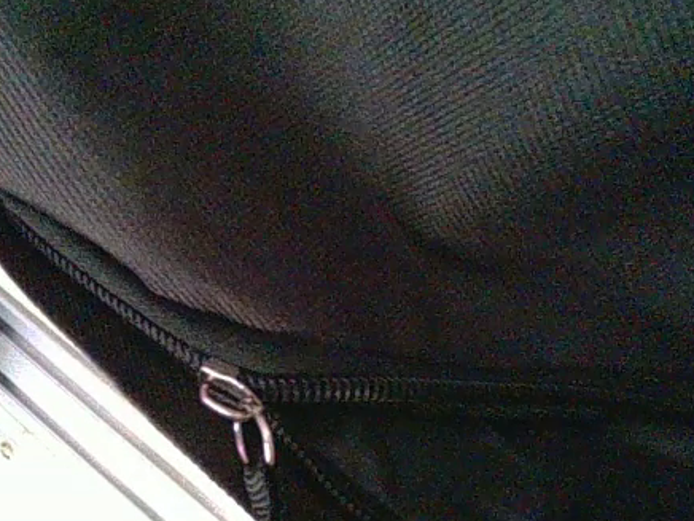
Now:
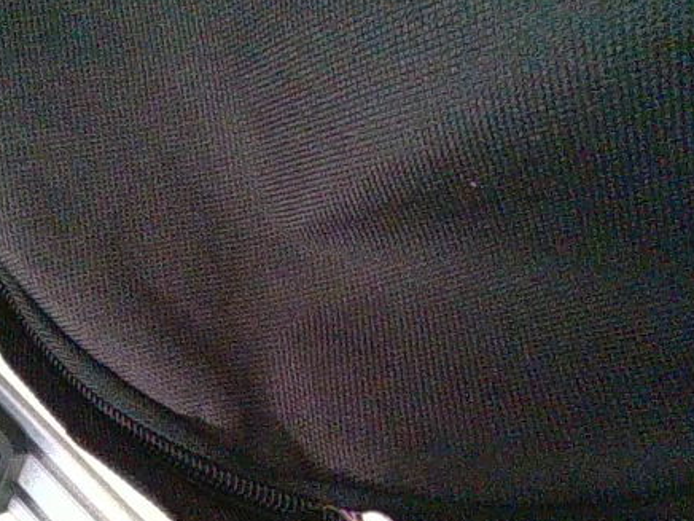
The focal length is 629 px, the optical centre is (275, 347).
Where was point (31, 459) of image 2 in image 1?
[2, 339]
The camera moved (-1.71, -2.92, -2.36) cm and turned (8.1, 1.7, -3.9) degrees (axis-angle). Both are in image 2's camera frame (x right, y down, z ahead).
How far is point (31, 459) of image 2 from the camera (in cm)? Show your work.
Match in image 1: (2, 339)
Lens distortion: small
Corrected for the turn = (2, 339) rotated by (-8.1, -1.7, 3.9) degrees = (-24, 409)
Shift in x = -24 - 31 = -55 px
Pixels from centre = -24 - 275 = -299 px
Depth = (focal length · move right - pixels from centre · move ahead) / shift = (629 · (-1.71) - (-299) · (-2.36)) / (-55) = (-1075.59 - 705.64) / (-55) = -1781.23 / (-55) = 32.4 cm
